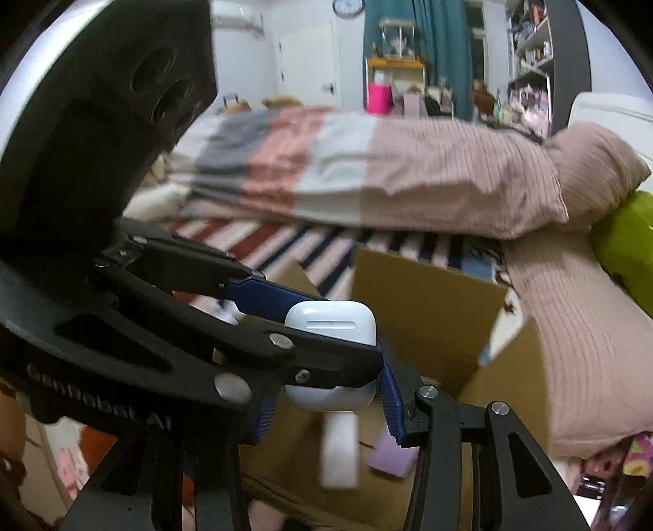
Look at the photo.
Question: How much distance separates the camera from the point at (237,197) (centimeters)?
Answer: 59.5 centimeters

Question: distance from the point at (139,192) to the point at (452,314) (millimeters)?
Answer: 891 millimeters

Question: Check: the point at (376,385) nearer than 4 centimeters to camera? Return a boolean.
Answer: False

